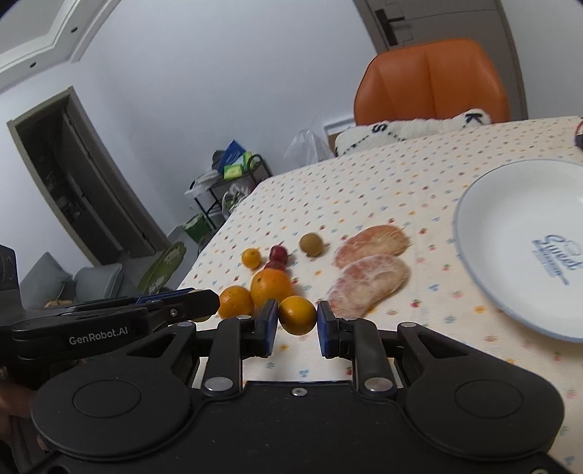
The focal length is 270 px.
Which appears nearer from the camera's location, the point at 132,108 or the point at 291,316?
the point at 291,316

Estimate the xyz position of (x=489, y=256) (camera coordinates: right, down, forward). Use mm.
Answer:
(153, 13, 181)

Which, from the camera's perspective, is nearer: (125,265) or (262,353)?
(262,353)

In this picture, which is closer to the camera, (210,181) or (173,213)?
(210,181)

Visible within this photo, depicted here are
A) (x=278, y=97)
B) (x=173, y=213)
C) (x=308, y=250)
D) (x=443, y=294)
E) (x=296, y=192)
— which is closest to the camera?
(x=443, y=294)

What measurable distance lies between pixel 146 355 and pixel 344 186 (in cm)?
37.1

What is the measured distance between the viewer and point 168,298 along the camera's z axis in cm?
15.7

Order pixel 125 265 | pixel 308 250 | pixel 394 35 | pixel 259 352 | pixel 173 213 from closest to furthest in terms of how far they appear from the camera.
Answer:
pixel 259 352 < pixel 308 250 < pixel 394 35 < pixel 173 213 < pixel 125 265

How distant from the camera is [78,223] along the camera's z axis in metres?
2.834

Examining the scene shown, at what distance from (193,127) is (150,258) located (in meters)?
1.575

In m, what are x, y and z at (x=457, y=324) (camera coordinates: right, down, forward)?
(0.114, 0.060, 0.167)

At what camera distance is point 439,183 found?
30.6 centimetres

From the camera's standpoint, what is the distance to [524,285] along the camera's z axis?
0.152m

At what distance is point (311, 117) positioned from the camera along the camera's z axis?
64.64 inches

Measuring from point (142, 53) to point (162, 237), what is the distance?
1817 mm

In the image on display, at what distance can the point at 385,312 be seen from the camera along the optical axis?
206mm

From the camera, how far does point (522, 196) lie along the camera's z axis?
7.78 inches

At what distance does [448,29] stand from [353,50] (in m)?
0.598

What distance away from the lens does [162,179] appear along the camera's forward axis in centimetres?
232.7

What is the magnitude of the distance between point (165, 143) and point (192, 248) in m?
0.977

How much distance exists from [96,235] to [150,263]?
4.350 feet

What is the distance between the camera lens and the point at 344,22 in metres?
1.175

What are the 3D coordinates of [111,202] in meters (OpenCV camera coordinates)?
(-1.996, -0.409, 2.370)
